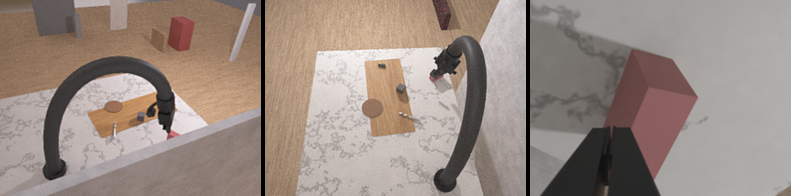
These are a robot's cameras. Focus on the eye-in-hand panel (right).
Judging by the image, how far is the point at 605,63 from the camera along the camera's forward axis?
17.7cm

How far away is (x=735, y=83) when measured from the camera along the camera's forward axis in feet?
0.712

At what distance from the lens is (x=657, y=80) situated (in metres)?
0.151

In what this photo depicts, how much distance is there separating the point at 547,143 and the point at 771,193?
253mm

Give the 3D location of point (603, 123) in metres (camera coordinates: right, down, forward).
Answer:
(-0.043, 0.019, 0.205)

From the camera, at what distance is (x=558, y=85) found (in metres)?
0.177

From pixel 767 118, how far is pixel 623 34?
0.152m

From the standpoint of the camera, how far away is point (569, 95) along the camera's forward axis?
183 mm

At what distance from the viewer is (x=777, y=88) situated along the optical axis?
23.2 cm

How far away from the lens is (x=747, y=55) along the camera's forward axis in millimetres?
204

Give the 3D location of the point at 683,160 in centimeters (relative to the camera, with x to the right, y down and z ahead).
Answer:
(2.0, 5.6, 25.2)

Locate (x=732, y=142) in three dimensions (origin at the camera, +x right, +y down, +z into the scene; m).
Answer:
(0.065, 0.040, 0.256)

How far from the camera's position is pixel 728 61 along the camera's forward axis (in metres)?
0.203

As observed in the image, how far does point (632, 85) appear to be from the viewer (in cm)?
16.3
